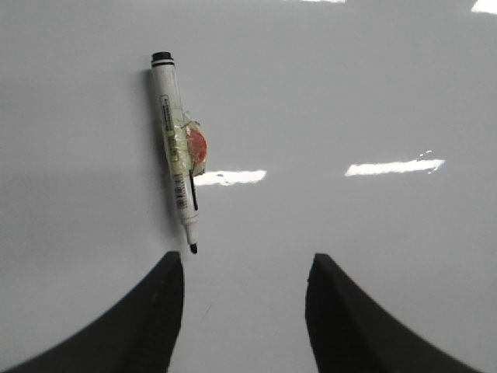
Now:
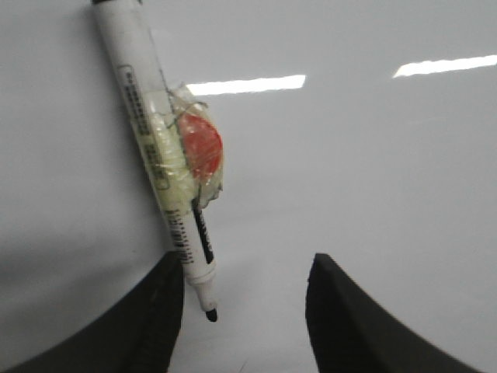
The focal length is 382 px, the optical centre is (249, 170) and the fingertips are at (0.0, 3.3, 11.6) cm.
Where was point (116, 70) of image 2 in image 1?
[159, 97]
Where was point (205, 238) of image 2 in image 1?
[194, 195]
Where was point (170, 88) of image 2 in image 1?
[183, 110]
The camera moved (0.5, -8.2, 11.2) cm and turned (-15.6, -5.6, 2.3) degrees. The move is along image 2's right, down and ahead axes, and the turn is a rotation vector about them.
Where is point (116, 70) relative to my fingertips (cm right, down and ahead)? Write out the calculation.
In image 1: (159, 97)
Lens distortion: small
Without the rotation = (159, 97) rotated by (15.6, 5.6, -2.3) degrees = (186, -14)
Parallax in y = -14 - 70 = -84 px
Pixels from centre = -14 - 170 = -184 px
Depth = (focal length * move down - pixels from centre * move ahead) / parallax = (382 * (-8.2) - (-184) * 11.2) / (-84) = (-3132.4 - (-2060.8)) / (-84) = -1071.6 / (-84) = 12.8 cm
Right of the camera = (x - centre x) * depth / focal length = (116 - 249) * 12.8 / 382 = -4.5 cm
Down from the camera = (y - centre y) * depth / focal length = (70 - 170) * 12.8 / 382 = -3.4 cm
Offset = (right, down, depth) - fingertips = (-4.5, -3.4, 12.8) - (0.0, 3.3, 11.6) = (-4.5, -6.7, 1.2) cm
Between the fingers? no
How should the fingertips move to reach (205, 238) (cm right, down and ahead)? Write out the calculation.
In image 1: (194, 195)
Lens distortion: small
Without the rotation = (194, 195) rotated by (15.6, 5.6, -2.3) degrees = (230, 91)
Parallax in y = 91 - 238 = -147 px
Pixels from centre = 91 - 170 = -79 px
Depth = (focal length * move down - pixels from centre * move ahead) / parallax = (382 * (-8.2) - (-79) * 11.2) / (-147) = (-3132.4 - (-884.8)) / (-147) = -2247.6 / (-147) = 15.3 cm
Right of the camera = (x - centre x) * depth / focal length = (205 - 249) * 15.3 / 382 = -1.8 cm
Down from the camera = (y - centre y) * depth / focal length = (238 - 170) * 15.3 / 382 = 2.7 cm
Offset = (right, down, depth) - fingertips = (-1.8, 2.7, 15.3) - (0.0, 3.3, 11.6) = (-1.8, -0.6, 3.7) cm
Between the fingers? no
